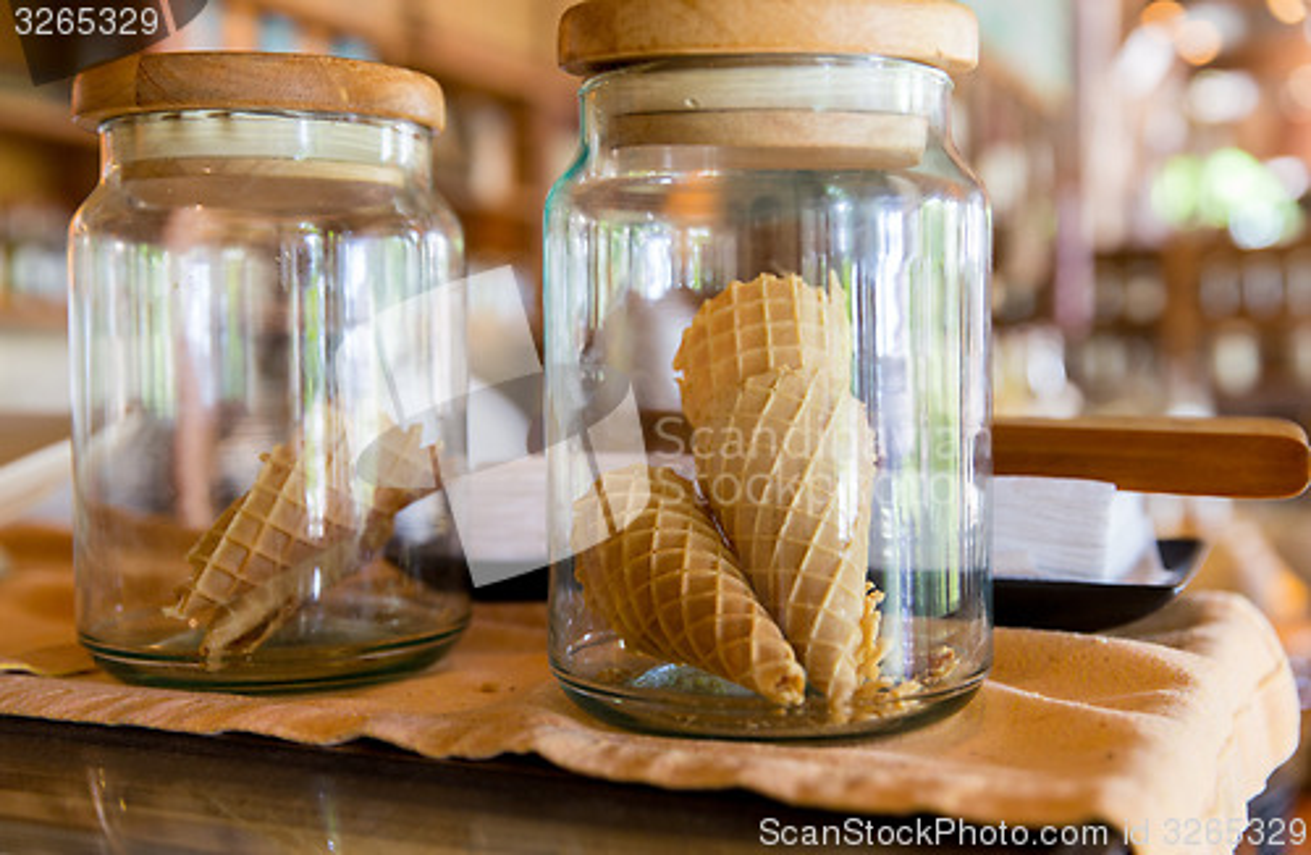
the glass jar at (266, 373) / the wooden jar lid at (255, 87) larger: glass jar
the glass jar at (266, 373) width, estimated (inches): 4.6
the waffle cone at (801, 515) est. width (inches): 1.6
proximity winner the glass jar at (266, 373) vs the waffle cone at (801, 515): waffle cone
